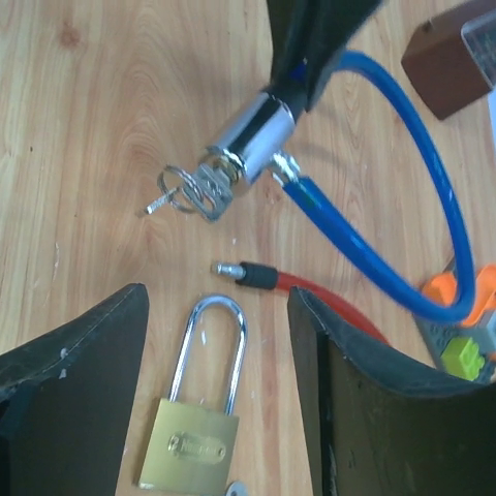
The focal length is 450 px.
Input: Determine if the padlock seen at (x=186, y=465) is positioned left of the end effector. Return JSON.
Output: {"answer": true}
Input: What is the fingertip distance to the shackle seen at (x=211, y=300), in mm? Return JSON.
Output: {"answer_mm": 132}
